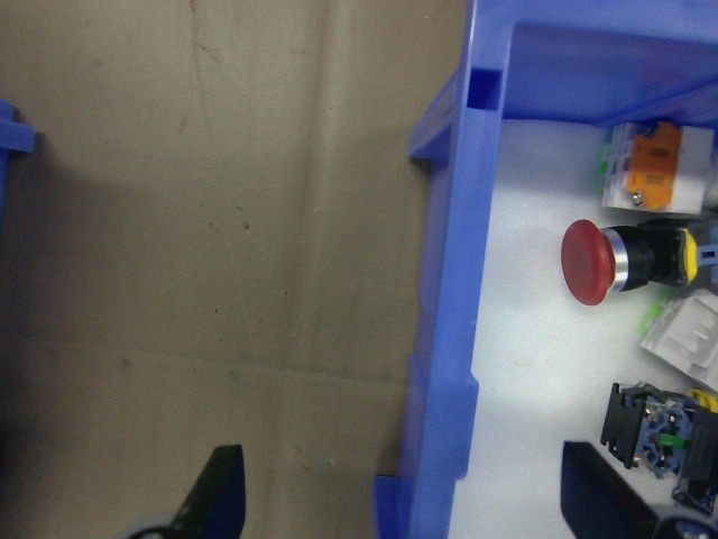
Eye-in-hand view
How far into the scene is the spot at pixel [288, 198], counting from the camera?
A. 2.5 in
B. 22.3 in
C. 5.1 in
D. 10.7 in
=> D.
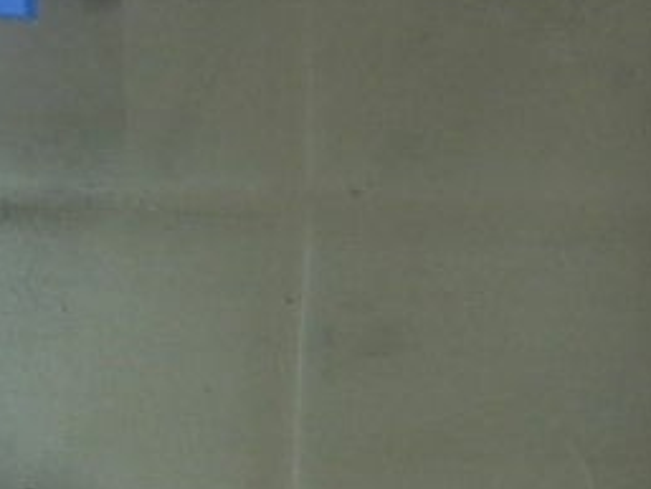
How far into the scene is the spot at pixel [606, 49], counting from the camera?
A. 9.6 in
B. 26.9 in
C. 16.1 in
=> C.
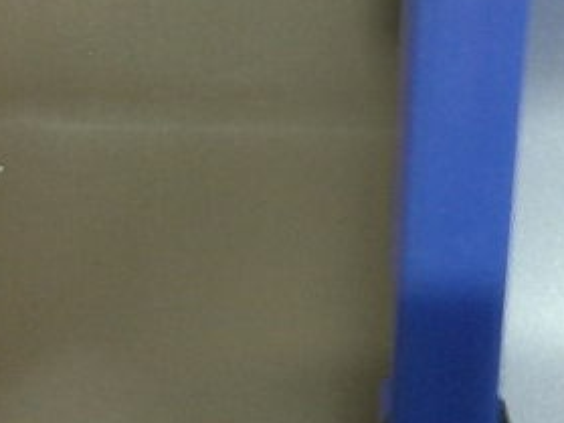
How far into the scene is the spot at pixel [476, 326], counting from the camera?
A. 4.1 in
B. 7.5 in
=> A.
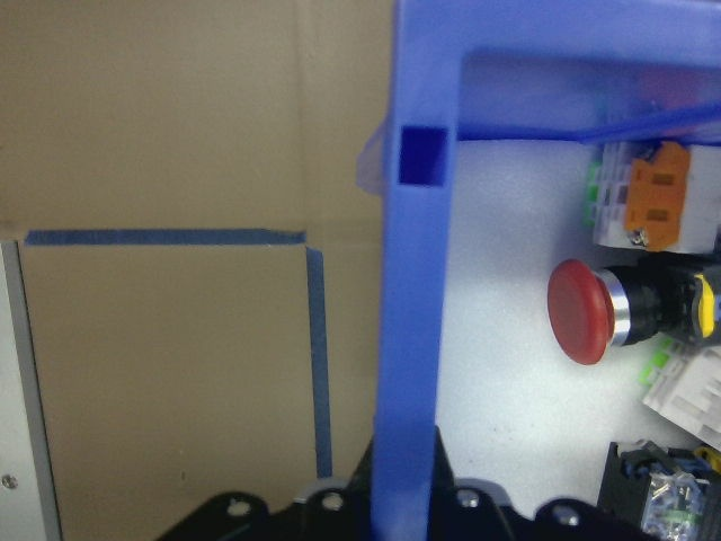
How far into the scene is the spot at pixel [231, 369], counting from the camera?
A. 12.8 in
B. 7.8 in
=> A.
